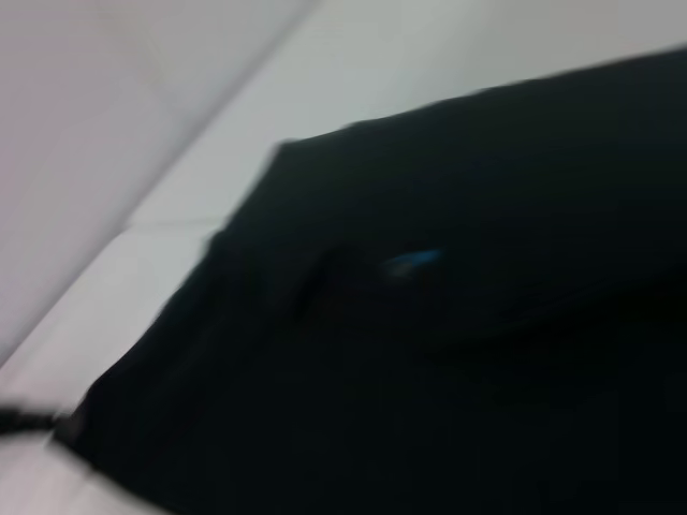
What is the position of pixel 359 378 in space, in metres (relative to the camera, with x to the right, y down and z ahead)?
(0.006, 0.075, 0.412)

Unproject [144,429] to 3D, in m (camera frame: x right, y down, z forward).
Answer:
(-0.156, 0.129, 0.497)

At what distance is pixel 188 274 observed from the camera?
2.137 ft

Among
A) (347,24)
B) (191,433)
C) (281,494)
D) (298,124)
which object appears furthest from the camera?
(347,24)

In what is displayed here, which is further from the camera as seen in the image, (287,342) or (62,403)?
(62,403)

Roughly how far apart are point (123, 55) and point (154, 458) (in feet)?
1.912

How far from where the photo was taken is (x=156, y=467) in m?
0.460

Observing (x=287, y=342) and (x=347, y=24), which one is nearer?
(x=287, y=342)

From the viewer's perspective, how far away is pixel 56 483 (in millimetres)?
524

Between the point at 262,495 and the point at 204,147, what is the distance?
634 mm

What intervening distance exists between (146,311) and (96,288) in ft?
0.501

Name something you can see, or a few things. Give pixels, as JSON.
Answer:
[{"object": "shirt", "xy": [451, 354]}]

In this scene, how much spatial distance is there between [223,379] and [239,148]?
42.6 centimetres

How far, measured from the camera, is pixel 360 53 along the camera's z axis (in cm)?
85.7

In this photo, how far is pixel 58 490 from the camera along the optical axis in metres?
0.515

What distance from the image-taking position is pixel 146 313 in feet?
2.121

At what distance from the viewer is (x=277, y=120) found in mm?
843

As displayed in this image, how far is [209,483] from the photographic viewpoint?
0.420 meters
